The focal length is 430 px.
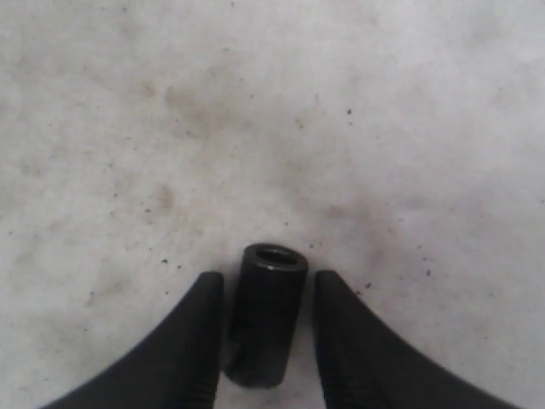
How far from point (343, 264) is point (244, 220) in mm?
32

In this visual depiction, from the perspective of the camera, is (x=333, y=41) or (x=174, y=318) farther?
(x=333, y=41)

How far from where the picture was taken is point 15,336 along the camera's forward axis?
5.15 inches

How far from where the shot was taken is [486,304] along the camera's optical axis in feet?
0.418

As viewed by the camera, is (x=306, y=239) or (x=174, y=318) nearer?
(x=174, y=318)

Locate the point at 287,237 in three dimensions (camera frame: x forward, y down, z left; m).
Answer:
(0.124, 0.009, -0.004)

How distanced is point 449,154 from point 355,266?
0.041 m

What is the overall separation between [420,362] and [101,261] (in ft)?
0.299

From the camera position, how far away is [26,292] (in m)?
0.128

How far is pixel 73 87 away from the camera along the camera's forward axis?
0.116 meters

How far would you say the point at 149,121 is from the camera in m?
0.118

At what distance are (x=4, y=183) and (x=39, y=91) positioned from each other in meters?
0.028

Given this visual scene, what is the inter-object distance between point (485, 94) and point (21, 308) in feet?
0.478

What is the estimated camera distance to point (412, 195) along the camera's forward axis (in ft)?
0.398

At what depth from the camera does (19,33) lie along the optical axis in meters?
0.113

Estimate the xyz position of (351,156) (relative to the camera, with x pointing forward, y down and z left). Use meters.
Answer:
(0.119, -0.013, -0.022)

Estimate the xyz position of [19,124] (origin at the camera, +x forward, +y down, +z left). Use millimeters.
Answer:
(118, -22, 70)

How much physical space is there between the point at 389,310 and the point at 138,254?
0.075 metres

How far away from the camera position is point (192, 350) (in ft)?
0.261

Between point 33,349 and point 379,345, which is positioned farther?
point 33,349

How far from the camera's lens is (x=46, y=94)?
117 millimetres
